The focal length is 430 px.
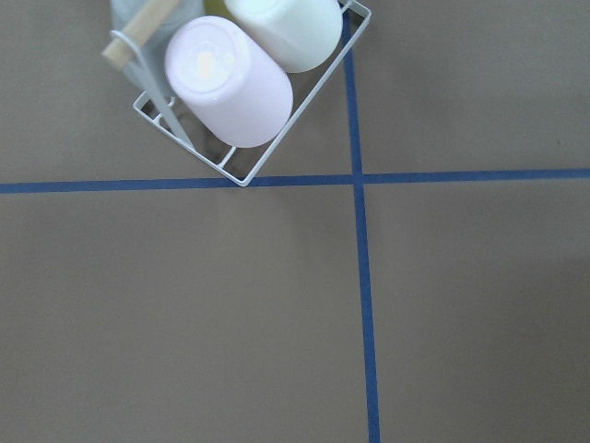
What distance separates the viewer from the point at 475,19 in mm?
453

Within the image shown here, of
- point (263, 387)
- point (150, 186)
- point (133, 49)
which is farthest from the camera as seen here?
point (150, 186)

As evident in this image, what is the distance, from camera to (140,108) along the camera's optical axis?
1.403 feet

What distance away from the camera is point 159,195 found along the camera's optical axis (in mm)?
413

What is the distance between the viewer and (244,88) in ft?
0.885

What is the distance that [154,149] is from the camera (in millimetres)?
421

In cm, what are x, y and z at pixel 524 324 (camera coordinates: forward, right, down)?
(39.5, 21.1, 9.3)

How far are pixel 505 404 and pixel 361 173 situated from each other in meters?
0.247

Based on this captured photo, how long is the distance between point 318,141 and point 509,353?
0.266 meters

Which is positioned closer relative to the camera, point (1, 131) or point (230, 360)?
point (230, 360)

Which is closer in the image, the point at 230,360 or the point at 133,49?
the point at 133,49

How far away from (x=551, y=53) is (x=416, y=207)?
225mm

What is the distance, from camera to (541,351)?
391 mm

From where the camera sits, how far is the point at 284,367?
38.5 cm

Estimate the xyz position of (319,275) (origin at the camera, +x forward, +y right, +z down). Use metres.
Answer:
(0.401, 0.022, 0.048)

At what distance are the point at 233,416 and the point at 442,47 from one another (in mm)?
415

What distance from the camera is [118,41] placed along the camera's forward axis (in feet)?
0.808

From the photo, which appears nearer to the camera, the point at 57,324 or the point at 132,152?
the point at 57,324

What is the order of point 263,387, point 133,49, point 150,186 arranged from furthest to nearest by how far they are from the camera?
point 150,186 → point 263,387 → point 133,49

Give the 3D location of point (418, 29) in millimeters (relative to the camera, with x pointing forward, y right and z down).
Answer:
(450, 129, -205)

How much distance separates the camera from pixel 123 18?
26.7 centimetres

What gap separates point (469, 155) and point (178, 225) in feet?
0.960

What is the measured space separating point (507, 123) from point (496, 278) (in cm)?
15.7
